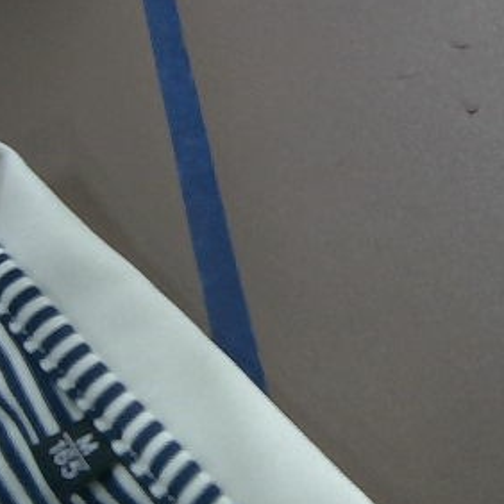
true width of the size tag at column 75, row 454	1.4 centimetres
